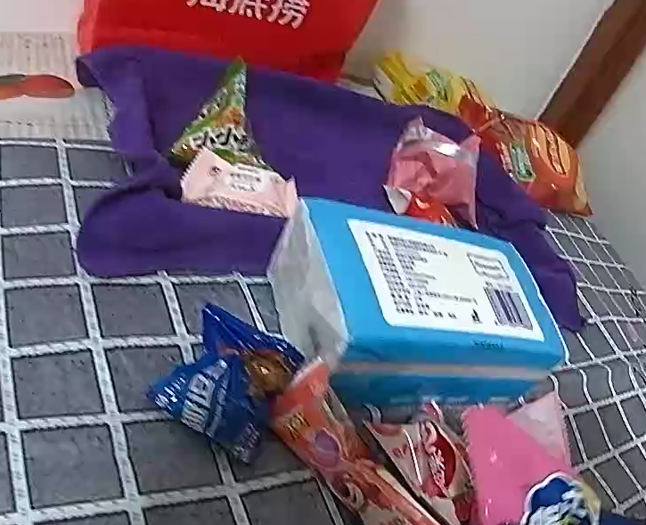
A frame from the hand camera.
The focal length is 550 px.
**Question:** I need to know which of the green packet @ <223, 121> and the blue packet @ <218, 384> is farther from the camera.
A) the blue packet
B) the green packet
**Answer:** B)

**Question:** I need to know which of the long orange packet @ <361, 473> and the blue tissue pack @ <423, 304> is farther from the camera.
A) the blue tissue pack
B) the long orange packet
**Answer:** A)

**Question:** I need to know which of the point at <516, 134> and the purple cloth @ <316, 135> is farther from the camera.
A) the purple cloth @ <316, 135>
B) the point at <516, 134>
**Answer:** B)

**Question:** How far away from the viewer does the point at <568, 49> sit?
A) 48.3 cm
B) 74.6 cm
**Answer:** B)

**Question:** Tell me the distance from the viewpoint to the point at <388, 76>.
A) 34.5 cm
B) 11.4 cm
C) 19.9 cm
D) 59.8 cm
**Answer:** D)

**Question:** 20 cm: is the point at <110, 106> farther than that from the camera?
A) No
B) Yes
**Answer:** B)

